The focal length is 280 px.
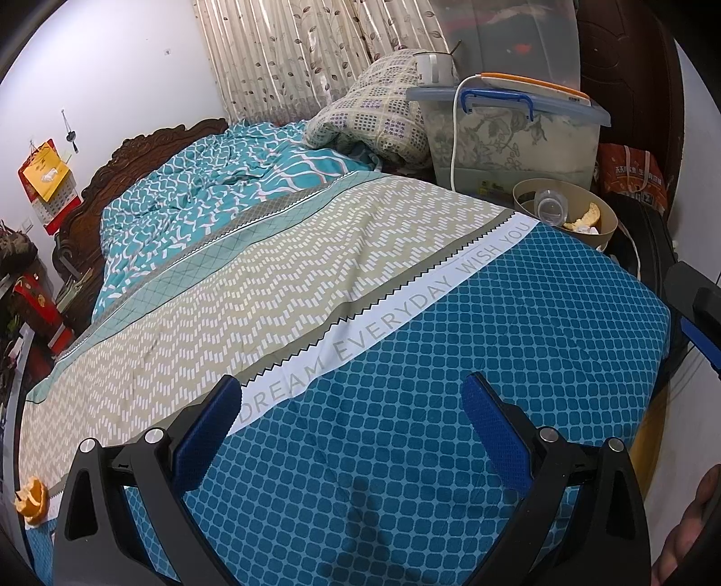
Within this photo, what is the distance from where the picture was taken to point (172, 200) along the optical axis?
1113mm

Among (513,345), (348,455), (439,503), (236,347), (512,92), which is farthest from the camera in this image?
(512,92)

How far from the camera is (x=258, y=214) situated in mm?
539

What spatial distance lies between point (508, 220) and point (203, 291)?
0.475 metres

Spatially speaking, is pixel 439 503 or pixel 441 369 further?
pixel 441 369

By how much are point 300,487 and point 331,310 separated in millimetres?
178

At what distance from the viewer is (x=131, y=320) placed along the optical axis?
1.336ft

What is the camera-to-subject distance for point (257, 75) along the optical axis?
1.386m

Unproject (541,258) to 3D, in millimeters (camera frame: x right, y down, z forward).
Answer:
(223, -52, 269)

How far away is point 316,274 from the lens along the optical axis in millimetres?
348

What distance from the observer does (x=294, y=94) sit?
1.369 m

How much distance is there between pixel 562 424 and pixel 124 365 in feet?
1.789

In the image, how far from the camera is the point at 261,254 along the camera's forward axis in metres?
0.433

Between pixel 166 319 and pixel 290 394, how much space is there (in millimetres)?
283

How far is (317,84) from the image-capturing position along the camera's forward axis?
4.090ft

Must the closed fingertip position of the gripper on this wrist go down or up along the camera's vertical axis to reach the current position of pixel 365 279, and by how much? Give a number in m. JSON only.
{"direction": "up", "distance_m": 0.061}

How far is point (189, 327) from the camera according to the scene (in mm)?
338

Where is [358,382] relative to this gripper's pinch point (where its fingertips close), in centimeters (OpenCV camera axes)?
(0.4, 3.2, 9.1)

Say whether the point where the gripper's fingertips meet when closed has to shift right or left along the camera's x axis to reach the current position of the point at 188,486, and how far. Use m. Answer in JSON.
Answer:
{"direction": "left", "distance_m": 0.047}

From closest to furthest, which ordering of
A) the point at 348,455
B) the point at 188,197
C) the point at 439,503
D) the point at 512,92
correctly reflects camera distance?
the point at 439,503 → the point at 348,455 → the point at 512,92 → the point at 188,197

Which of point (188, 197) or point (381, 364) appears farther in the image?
point (188, 197)

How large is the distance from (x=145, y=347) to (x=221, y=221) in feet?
1.381

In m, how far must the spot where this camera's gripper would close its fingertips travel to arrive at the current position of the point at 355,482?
0.097

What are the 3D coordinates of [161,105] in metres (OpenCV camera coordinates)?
(-1.537, -1.578, 1.362)

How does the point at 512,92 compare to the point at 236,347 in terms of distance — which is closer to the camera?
the point at 236,347

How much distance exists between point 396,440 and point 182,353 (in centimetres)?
28.0

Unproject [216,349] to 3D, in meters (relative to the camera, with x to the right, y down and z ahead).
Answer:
(-0.159, 0.054, 0.292)
